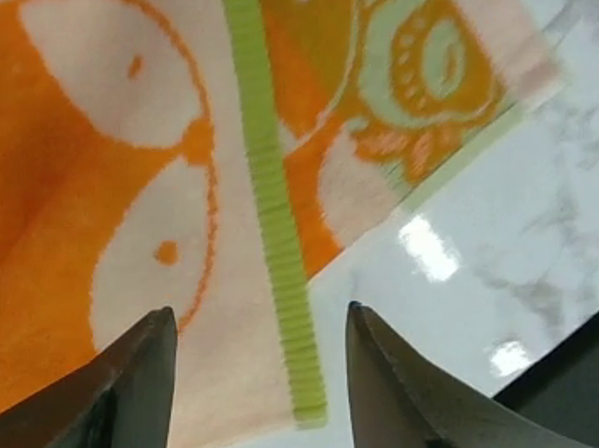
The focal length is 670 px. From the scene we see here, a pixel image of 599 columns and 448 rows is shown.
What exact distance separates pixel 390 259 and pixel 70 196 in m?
0.120

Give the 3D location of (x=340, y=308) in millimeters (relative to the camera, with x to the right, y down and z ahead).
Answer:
(16, 33, 257)

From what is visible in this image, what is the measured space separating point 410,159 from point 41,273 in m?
0.137

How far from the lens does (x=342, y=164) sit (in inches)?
9.57

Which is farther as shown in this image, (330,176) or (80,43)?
(330,176)

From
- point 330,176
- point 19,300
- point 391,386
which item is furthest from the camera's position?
point 330,176

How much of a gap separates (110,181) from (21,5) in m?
0.062

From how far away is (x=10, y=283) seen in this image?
0.210 meters

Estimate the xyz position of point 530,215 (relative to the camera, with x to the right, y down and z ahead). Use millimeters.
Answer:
(91, -3, 267)

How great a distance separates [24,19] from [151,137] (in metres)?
0.054

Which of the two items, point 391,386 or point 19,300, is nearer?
point 391,386

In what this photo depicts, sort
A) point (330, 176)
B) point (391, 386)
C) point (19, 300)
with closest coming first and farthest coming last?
point (391, 386)
point (19, 300)
point (330, 176)

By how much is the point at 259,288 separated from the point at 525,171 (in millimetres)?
113

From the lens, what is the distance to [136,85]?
0.219 meters

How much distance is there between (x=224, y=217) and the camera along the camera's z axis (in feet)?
0.778

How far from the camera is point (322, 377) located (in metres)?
0.261

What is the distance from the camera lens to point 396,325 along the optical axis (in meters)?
0.264

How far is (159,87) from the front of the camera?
22.1 centimetres

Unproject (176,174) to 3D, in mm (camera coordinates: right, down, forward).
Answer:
(-42, -17, 228)

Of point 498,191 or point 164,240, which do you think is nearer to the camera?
point 164,240

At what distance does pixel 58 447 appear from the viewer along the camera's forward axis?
0.240 ft

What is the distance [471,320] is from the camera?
27.1cm
